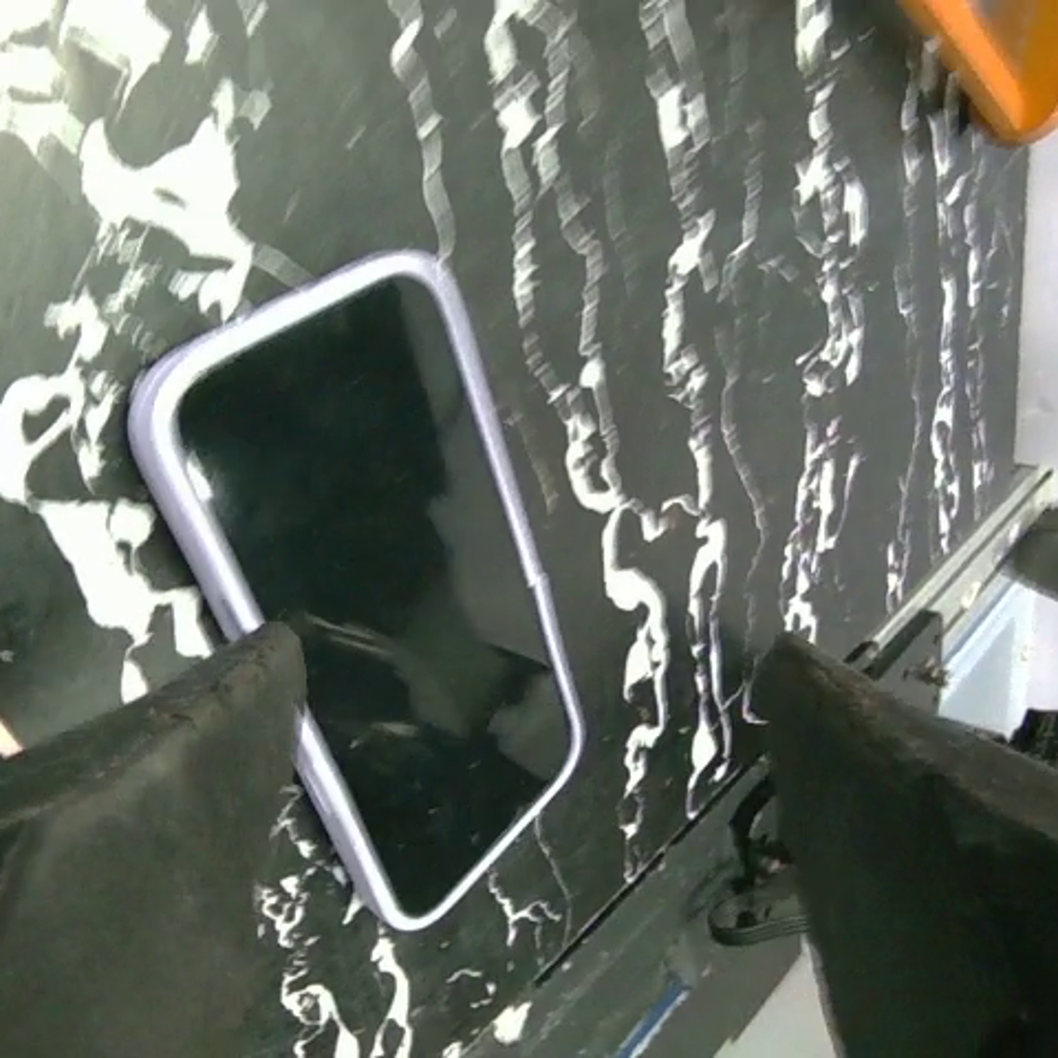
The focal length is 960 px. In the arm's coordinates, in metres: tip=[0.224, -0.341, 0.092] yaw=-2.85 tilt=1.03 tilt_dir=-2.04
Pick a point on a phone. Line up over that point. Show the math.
Phone: pixel (316, 428)
Where the gripper would land: (282, 582)
Gap right in the picture ≈ 0.009 m
Gap up in the picture ≈ 0.031 m
Picture right, in the arm's axes = (cos(yaw), sin(yaw)) = (cos(-2.85), sin(-2.85)) = (-0.958, -0.287)
Picture up, in the arm's axes = (-sin(yaw), cos(yaw)) = (0.287, -0.958)
Move = gap right × picture right + gap up × picture up = 0.009 × (-0.958, -0.287) + 0.031 × (0.287, -0.958) = (0.000, -0.032) m
Goal = tip + move = (0.224, -0.341) + (0.000, -0.032) = (0.224, -0.373) m
Distance to move = √(0.000² + (-0.032)²) = 0.032 m
Already lined up (within 0.02 m)? 0.032 ≥ 0.02, so no
